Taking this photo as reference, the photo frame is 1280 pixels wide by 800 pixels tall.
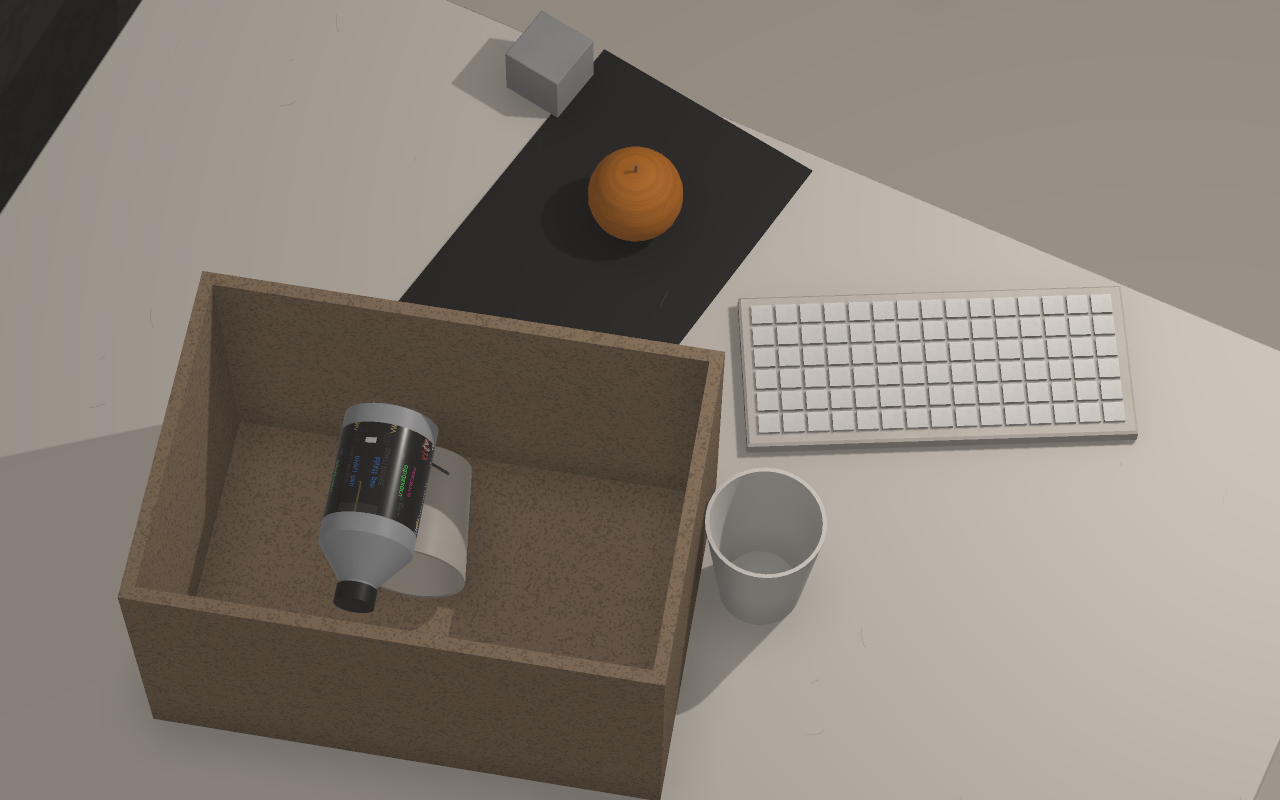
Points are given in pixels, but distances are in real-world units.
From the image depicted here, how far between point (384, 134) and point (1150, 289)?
1.071 meters

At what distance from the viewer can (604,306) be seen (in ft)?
9.144

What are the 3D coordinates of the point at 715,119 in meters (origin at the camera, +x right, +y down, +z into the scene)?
(0.061, -0.226, 2.867)

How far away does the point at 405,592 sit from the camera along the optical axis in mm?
2668

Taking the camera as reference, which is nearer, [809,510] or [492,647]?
[492,647]

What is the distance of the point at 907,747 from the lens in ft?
8.603

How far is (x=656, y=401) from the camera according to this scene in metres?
2.588

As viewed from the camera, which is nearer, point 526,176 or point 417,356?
point 417,356

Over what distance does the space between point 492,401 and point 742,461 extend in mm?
216

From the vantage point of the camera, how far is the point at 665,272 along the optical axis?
110.30 inches

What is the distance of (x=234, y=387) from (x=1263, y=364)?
79.8 cm

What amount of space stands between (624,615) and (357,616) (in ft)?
0.657

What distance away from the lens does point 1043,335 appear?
2.765 meters

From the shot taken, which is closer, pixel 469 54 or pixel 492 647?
pixel 492 647

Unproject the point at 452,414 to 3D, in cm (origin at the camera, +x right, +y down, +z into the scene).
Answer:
(-14.1, 1.1, 266.3)

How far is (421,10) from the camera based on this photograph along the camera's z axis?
9.560 feet

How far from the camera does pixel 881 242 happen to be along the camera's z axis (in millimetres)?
2818
